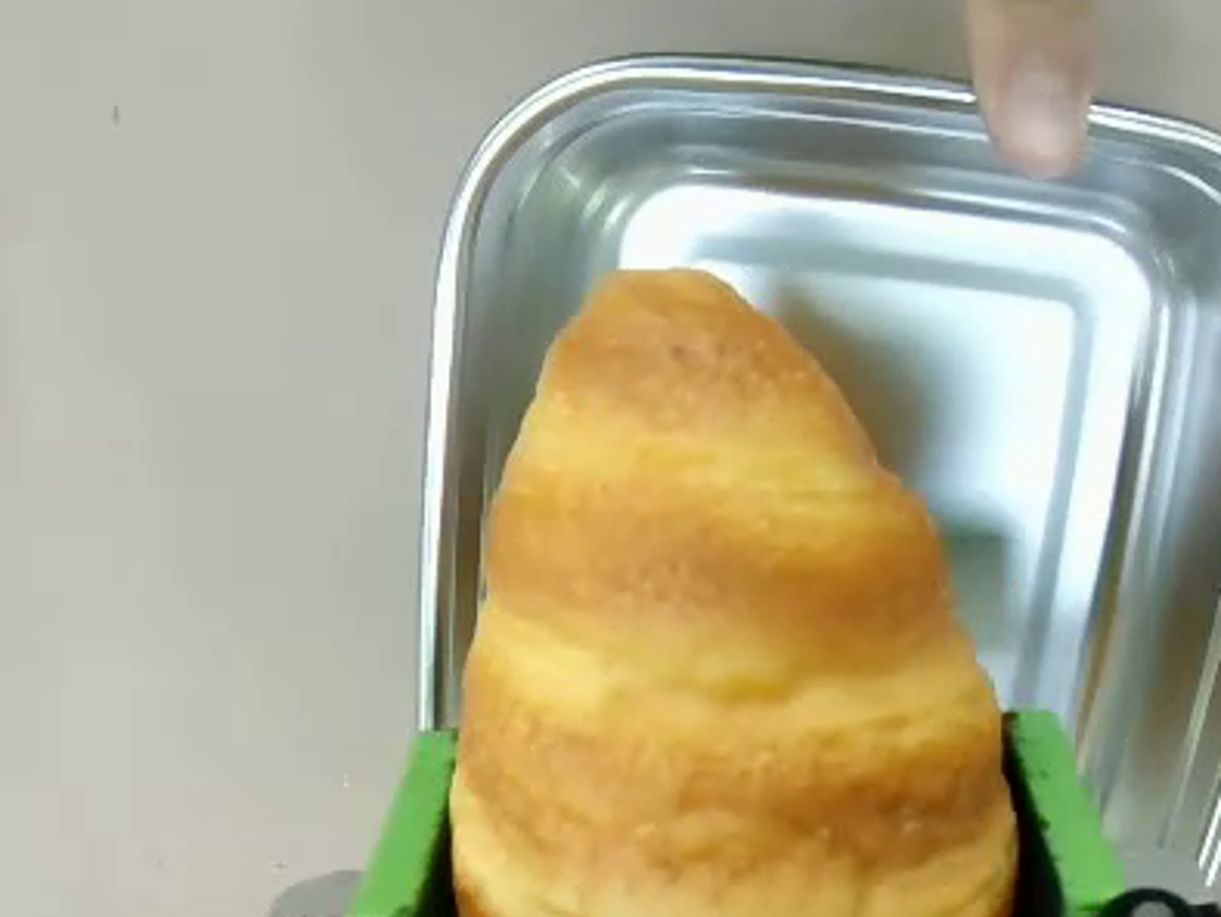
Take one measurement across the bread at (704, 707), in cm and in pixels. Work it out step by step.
Physical size ≈ 5.5 cm
Opposite edges: (463, 707), (999, 707)
Apparent size = 999 - 463 = 536 px
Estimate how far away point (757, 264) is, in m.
0.197
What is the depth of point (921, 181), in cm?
18.6
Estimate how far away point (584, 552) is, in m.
0.104
